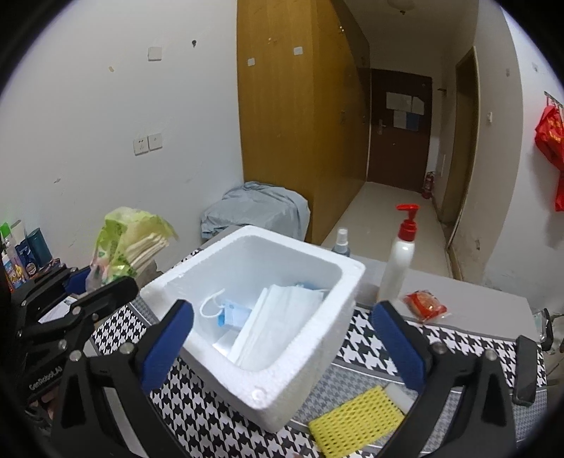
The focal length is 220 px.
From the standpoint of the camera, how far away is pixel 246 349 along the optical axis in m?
0.23

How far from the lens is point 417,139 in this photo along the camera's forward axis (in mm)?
2767

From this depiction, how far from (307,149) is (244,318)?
4.163 feet

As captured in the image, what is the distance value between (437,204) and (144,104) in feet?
10.97

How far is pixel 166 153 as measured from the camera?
40.00 inches

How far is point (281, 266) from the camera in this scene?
27.8cm

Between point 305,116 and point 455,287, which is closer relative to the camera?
point 455,287

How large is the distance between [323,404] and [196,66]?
1.58 meters

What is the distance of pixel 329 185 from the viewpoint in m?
1.73

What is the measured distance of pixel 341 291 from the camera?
0.19 metres

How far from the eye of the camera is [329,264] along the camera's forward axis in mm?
232

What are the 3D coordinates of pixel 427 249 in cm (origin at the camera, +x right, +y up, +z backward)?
(143.5, -9.9, -179.5)

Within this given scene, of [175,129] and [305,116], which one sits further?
[305,116]

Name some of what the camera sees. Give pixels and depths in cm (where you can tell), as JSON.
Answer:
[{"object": "checked cloth", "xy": [197, 416], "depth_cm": 20.1}, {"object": "box", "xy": [254, 384], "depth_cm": 11.6}, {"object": "grey table", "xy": [486, 303]}]

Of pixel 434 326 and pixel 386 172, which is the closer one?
pixel 434 326

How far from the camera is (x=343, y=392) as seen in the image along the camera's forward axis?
0.23m

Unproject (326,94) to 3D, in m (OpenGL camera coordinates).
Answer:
(0.312, 1.028, -1.262)

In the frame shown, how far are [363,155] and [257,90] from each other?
2280 mm
